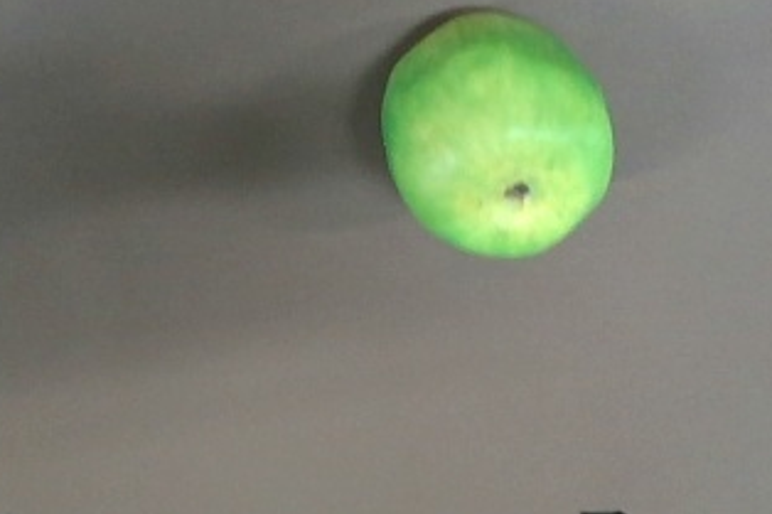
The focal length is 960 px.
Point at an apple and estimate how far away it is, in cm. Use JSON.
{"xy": [497, 134], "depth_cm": 30.1}
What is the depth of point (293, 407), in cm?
43.6
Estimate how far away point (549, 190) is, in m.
0.307
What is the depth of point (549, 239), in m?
0.319
